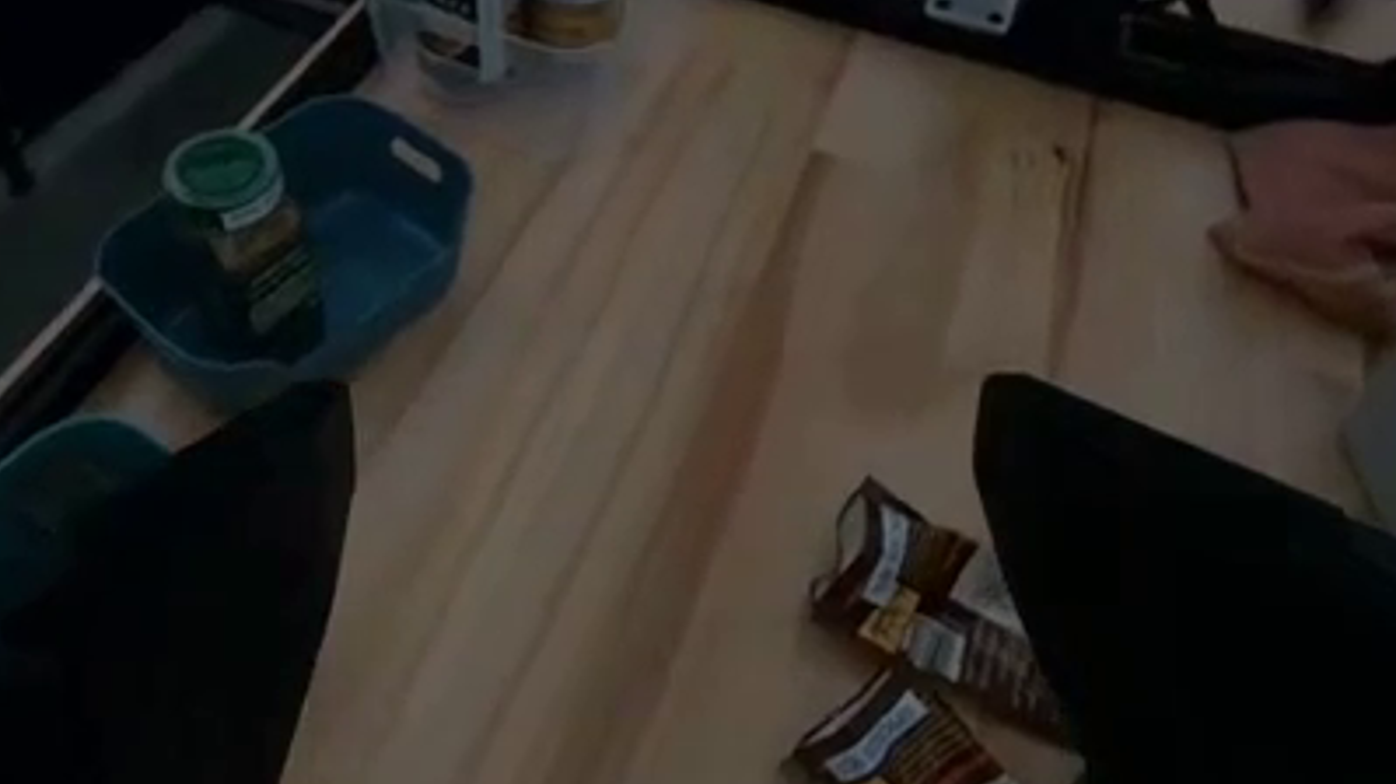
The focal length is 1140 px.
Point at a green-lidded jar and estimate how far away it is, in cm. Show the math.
Pixel: (260, 302)
Edge pixels: (214, 131), (276, 357)
Apparent size = √((276 − 214)² + (357 − 131)²) = 234 px
Physical size ≈ 10.1 cm
Distance = focal length × physical size / apparent size = 1140 × 10.1 / 234 = 49.2 cm
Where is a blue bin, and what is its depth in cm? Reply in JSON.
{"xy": [376, 180], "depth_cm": 56.3}
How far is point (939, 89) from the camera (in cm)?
65.7
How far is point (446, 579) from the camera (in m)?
0.45
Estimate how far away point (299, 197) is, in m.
0.56
